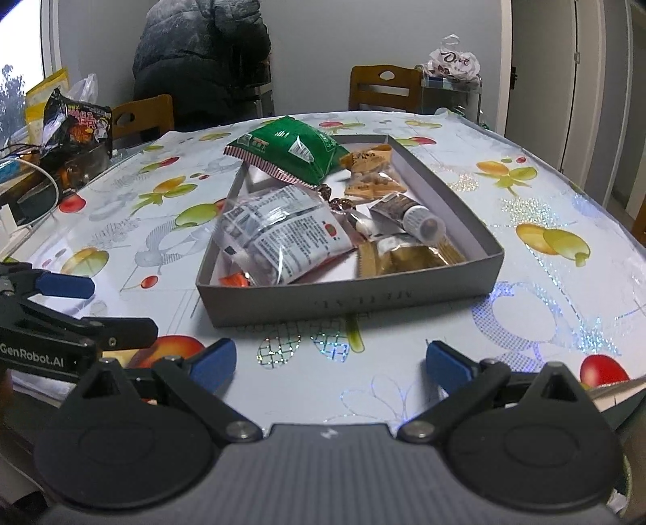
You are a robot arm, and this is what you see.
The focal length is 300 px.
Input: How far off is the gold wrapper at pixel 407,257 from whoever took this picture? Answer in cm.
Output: That's 18.1 centimeters.
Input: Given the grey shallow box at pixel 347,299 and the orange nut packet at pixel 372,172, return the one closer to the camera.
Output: I'd say the grey shallow box.
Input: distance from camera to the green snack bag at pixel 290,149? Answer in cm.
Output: It's roughly 29.0 centimeters from the lens.
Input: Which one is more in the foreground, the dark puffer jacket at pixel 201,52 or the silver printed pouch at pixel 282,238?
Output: It looks like the silver printed pouch is nearer.
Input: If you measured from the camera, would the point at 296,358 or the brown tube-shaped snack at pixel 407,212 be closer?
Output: That would be the point at 296,358.
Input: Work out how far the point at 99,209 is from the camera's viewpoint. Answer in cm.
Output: 37.3 centimeters or so.
